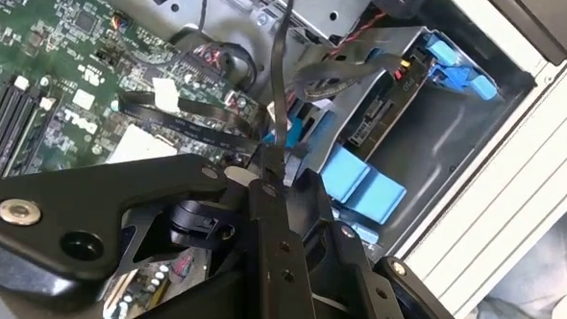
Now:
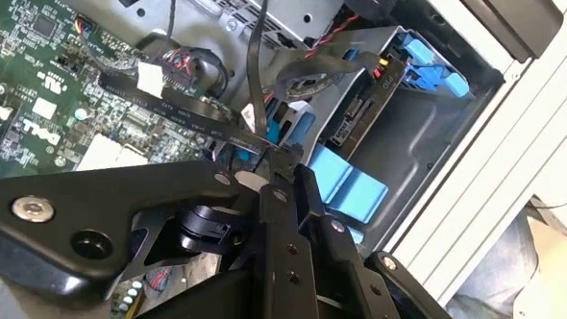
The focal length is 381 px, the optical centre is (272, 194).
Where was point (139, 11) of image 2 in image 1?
[173, 6]
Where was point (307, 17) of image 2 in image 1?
[333, 15]
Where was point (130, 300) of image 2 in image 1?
[157, 282]
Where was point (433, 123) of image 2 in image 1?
[460, 125]
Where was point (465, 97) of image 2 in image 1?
[494, 99]
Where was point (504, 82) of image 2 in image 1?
[535, 85]
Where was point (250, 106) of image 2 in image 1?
[273, 103]
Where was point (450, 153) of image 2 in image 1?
[474, 156]
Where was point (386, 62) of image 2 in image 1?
[408, 64]
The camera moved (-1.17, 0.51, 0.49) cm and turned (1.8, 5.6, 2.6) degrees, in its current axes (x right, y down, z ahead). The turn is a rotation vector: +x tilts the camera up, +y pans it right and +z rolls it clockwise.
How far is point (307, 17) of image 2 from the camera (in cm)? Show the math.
Match in image 1: (333, 15)
Lens distortion: small
Corrected for the turn = (333, 15) rotated by (-1.8, -5.6, -2.6) degrees = (287, 29)
Shift in x = 287 − 307 = -20 px
Pixels from centre = 287 − 272 = 15 px
Depth = (focal length × move right − pixels from centre × move ahead) ÷ shift = (381 × (-1.17) − 15 × 0.49) ÷ (-20) = (-445.77 − 7.35) ÷ (-20) = -453.12 ÷ (-20) = 22.7 cm
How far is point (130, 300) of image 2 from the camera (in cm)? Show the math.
Match in image 1: (157, 282)
Lens distortion: small
Corrected for the turn = (157, 282) rotated by (-1.8, -5.6, -2.6) degrees = (119, 304)
Shift in x = 119 − 130 = -11 px
Pixels from centre = 119 − 272 = -153 px
Depth = (focal length × move right − pixels from centre × move ahead) ÷ shift = (381 × (-1.17) − (-153) × 0.49) ÷ (-11) = (-445.77 − (-74.97)) ÷ (-11) = -370.8 ÷ (-11) = 33.7 cm
